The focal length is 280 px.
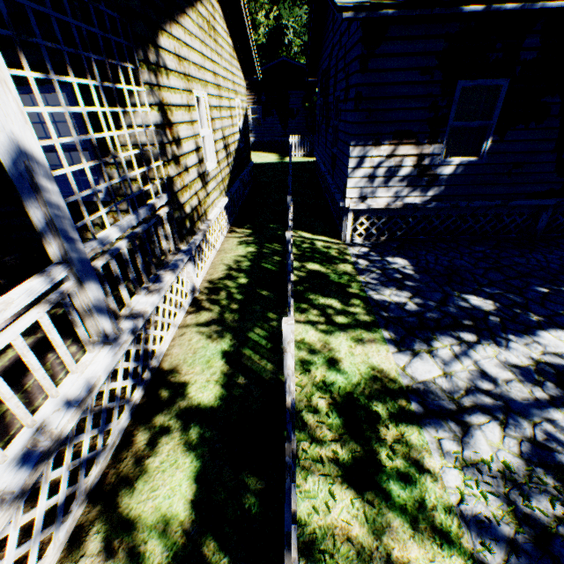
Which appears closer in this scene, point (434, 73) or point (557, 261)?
point (434, 73)

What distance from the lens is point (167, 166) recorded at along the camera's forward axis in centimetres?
445

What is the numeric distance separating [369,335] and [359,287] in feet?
4.72

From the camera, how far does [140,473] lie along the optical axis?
2.93 metres

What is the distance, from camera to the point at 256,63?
11805 millimetres

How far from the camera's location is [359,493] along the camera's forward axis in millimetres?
2719

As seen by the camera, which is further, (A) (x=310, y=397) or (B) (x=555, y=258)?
(B) (x=555, y=258)

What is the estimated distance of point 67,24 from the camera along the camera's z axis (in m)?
3.58

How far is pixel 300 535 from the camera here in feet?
8.08

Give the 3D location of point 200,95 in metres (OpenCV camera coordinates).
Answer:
(-1.76, -4.02, 6.09)

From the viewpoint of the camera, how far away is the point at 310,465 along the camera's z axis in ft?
9.65

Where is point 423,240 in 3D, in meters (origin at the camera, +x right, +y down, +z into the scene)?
(3.86, -1.14, 7.69)

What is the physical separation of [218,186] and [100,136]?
4709 mm

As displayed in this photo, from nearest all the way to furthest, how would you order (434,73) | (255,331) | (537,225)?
(255,331) < (434,73) < (537,225)

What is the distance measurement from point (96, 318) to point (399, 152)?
6.77 metres

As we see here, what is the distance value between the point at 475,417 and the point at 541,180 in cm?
658

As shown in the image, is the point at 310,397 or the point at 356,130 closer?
the point at 310,397

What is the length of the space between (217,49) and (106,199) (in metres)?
5.77

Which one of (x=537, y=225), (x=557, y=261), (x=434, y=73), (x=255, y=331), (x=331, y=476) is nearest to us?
(x=331, y=476)

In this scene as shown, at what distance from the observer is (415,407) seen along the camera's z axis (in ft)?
11.4

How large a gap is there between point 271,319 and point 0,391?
354 centimetres

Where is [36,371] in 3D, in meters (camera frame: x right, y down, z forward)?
(-1.94, 0.71, 2.23)

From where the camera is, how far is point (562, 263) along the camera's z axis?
6.36m
